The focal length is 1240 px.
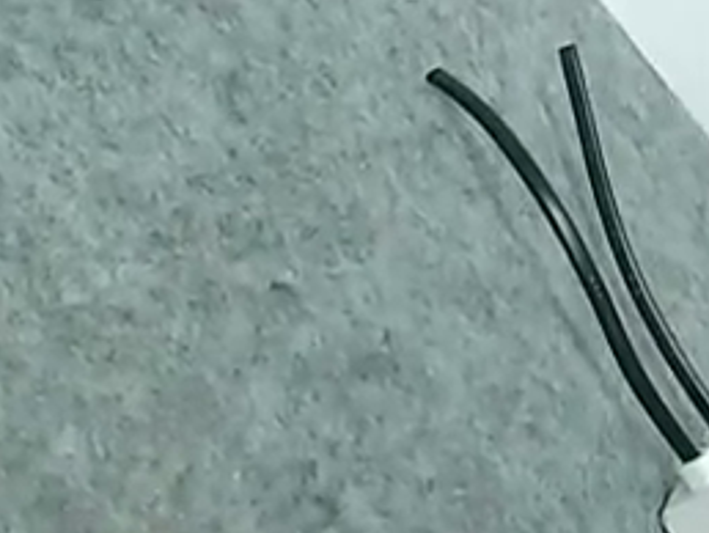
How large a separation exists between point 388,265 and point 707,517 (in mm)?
107

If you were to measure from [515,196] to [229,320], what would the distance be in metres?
0.124

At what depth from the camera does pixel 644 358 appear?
0.352 metres

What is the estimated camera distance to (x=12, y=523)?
191mm

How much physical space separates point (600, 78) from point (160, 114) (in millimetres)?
199

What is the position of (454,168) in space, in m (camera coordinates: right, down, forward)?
(0.026, -0.025, 0.327)

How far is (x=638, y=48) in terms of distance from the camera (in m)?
0.447

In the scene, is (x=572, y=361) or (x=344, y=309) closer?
(x=344, y=309)

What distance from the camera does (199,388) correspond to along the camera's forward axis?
0.756ft

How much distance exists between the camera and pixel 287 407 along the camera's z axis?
0.244 m

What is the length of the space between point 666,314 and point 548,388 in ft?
0.255

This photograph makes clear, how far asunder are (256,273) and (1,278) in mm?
59

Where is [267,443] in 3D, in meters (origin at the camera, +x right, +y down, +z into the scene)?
(-0.017, 0.034, 0.236)

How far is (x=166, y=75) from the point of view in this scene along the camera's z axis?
0.863 ft

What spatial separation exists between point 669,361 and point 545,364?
0.179 ft

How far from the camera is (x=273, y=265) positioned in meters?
0.260

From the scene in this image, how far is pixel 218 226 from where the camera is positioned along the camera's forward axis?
0.254 m

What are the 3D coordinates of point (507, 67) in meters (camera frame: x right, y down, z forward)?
(0.045, -0.058, 0.370)

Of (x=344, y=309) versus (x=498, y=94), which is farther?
(x=498, y=94)

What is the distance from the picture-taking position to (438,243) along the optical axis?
305mm

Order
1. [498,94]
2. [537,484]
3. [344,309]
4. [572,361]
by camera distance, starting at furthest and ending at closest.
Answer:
[498,94]
[572,361]
[537,484]
[344,309]

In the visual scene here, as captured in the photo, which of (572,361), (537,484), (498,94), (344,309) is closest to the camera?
(344,309)
